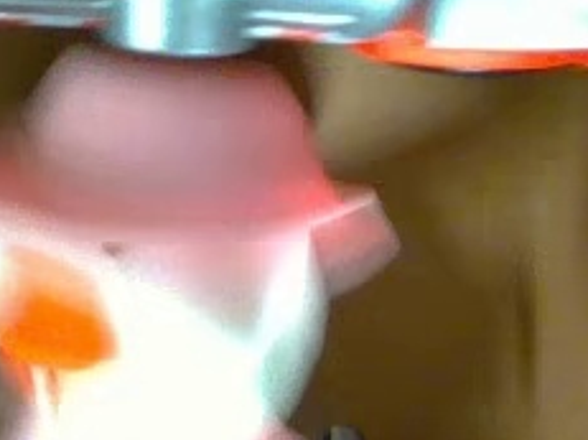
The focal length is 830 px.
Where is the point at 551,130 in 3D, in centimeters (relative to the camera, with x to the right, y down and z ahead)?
(4.8, -1.7, 16.1)

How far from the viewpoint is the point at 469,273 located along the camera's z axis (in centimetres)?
17.3

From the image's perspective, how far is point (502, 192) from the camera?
0.166 m

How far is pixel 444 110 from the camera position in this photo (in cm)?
15.7

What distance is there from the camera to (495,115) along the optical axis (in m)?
0.159

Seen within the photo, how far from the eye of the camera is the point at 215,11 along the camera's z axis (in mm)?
77

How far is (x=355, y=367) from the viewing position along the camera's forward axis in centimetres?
17.8

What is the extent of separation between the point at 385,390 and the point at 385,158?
5.3 cm

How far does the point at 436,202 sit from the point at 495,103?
0.072 ft

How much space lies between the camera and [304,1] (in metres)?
0.077

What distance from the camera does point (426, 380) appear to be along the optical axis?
7.17 inches

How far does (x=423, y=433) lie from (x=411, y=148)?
68 mm

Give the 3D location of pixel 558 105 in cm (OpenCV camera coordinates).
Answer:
(4.9, -2.1, 15.9)

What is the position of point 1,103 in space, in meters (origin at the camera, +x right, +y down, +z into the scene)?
(-0.052, -0.021, 0.142)

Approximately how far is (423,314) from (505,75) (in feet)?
0.169

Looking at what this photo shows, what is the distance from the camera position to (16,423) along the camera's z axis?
169 millimetres
